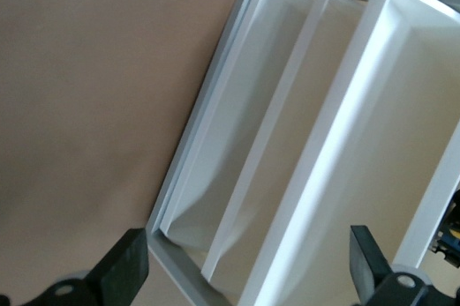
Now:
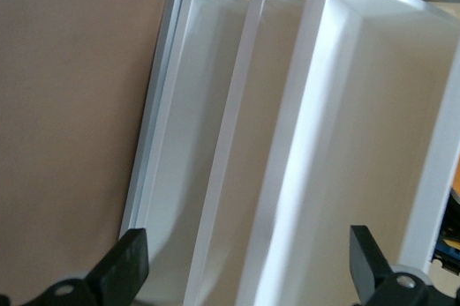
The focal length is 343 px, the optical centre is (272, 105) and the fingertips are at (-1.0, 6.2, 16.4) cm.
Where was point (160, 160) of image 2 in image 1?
[210, 125]
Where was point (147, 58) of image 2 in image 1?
[215, 35]
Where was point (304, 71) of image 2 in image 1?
[352, 67]
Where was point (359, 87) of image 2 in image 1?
[396, 90]
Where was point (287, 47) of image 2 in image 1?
[339, 45]
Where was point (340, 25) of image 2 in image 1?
[391, 30]
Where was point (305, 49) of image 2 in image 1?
[357, 48]
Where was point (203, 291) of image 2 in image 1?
[229, 240]
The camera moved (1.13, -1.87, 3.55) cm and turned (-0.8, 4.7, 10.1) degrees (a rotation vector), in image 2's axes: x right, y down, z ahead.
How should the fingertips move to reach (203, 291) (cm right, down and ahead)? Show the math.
In image 1: (229, 240)
Lens distortion: small
Without the rotation = (229, 240) rotated by (0.8, -4.7, -10.1) degrees = (225, 244)
Disparity in y = 244 - 291 = -47 px
Pixels from centre = 244 - 105 = 139 px
Depth = (focal length * move down - pixels from centre * move ahead) / disparity = (343 * (-1.87) - 139 * 3.55) / (-47) = (-641.41 - 493.45) / (-47) = -1134.86 / (-47) = 24.1 cm
Right of the camera ~ -4.8 cm
Down from the camera ~ 13.3 cm
Offset = (right, down, depth) - fingertips = (-4.8, 13.3, 24.1) - (-1.0, 6.2, 16.4) = (-3.8, 7.1, 7.7) cm
Between the fingers? no
